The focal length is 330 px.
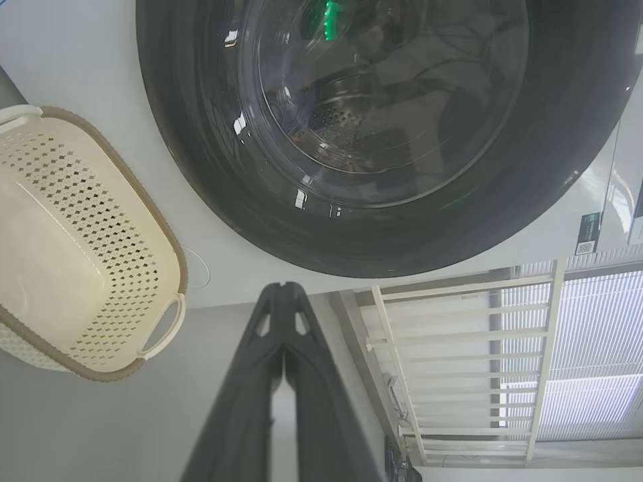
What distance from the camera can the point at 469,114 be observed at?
1.129 ft

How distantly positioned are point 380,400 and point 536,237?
175.6cm

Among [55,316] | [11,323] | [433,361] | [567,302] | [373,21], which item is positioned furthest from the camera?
[433,361]

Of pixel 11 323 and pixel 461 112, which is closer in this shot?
pixel 11 323

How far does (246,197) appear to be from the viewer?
387 mm

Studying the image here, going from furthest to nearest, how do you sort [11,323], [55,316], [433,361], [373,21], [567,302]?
1. [433,361]
2. [567,302]
3. [55,316]
4. [373,21]
5. [11,323]

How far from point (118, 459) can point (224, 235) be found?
356 millimetres

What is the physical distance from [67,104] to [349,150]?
1.185ft

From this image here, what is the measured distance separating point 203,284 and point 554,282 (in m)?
1.492

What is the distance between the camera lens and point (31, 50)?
0.333 m

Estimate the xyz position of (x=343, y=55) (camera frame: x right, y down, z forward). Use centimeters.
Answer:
(2.3, -19.7, 34.2)

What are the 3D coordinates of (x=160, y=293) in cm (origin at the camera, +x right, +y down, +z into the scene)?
(-23.4, 7.8, 45.4)

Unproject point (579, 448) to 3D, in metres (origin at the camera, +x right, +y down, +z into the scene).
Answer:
(1.678, 1.353, 2.190)

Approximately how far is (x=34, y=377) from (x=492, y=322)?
179.5 centimetres

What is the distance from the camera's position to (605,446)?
2132 millimetres

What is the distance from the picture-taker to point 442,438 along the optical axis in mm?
2387

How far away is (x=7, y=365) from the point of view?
1.080ft

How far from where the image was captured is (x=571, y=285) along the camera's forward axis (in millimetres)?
1459

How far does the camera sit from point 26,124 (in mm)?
281

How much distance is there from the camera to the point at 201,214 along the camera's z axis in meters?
0.455

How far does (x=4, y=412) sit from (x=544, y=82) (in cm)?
64.7
